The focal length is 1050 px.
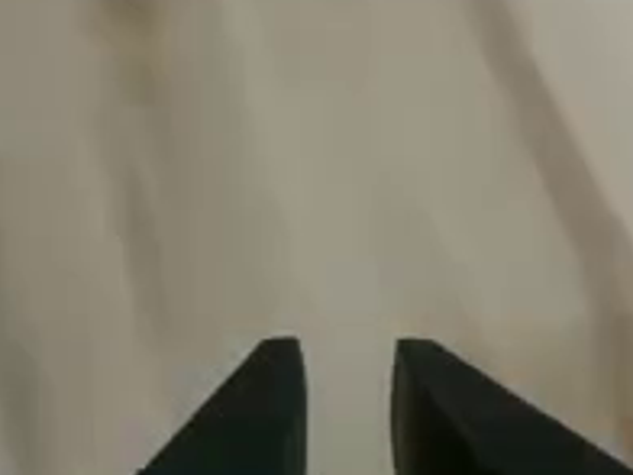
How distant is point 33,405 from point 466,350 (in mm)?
116

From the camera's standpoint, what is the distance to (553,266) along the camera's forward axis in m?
0.299

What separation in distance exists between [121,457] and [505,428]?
19.7 centimetres

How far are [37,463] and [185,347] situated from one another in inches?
1.88

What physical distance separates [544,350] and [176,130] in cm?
12.0

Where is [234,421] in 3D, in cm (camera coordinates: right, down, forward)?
(-0.7, 1.4, 8.3)

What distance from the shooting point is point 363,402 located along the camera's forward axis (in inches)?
10.98

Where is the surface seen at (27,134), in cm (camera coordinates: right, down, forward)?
(-8.2, -2.9, 29.3)

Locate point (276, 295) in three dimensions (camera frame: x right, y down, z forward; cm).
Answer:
(-1.1, 1.6, 28.6)

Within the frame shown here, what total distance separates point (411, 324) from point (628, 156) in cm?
8.6

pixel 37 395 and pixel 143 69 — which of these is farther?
pixel 143 69

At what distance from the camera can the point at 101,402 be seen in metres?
0.270

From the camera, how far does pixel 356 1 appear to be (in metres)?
0.322

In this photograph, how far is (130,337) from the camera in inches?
10.91

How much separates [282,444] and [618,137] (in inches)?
10.17

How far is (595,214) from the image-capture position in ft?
1.004

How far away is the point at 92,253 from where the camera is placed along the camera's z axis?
0.283m

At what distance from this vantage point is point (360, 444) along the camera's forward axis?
0.275m

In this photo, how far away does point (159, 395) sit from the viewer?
0.894 feet
